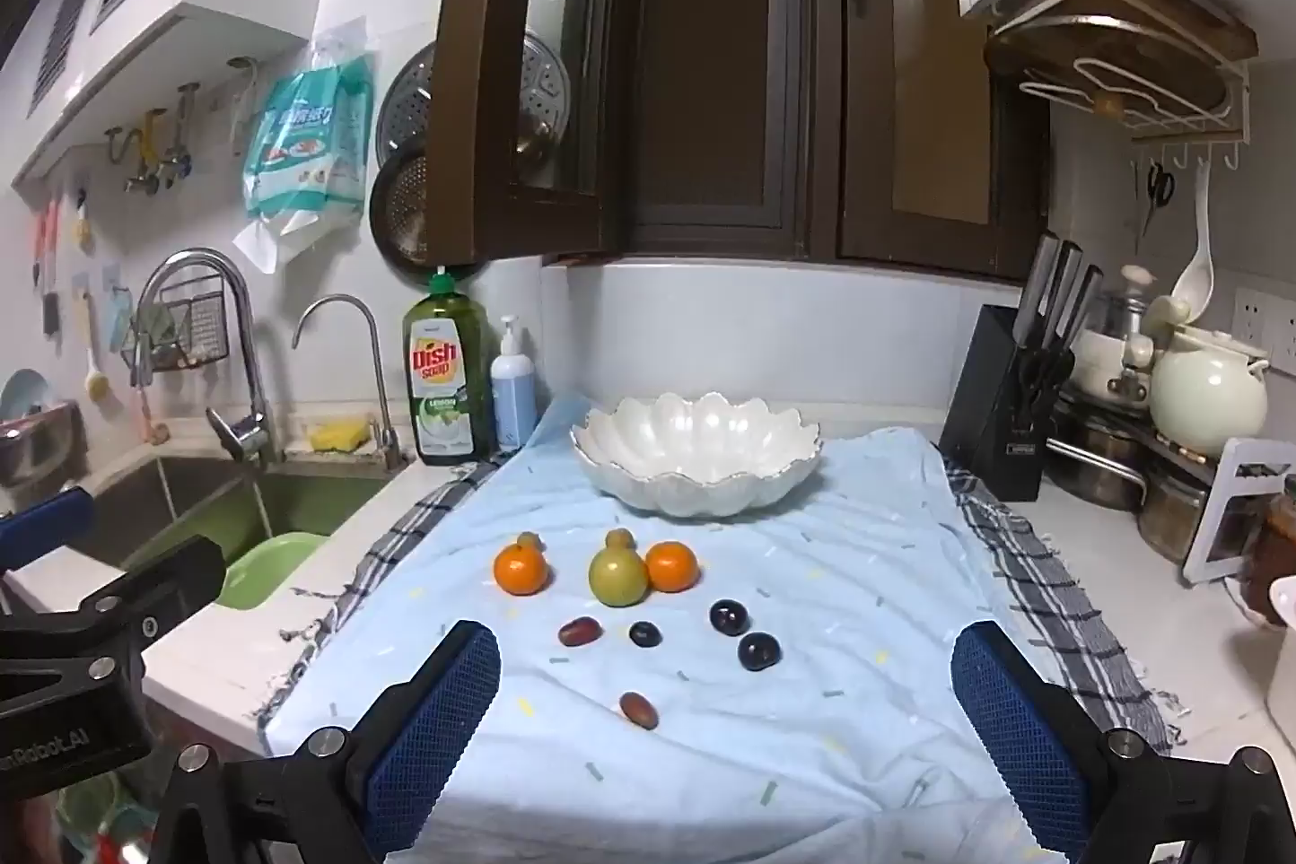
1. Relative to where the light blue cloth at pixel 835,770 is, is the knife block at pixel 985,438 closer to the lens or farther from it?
farther
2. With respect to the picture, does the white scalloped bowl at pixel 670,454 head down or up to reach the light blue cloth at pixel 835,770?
down
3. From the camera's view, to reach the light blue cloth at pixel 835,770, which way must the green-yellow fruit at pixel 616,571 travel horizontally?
right
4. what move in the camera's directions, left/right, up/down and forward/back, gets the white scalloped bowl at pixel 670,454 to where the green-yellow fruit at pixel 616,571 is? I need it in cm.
left: 1.5 / down: 9.4 / back: 28.8
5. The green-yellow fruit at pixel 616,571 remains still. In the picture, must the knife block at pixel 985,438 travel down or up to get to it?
down
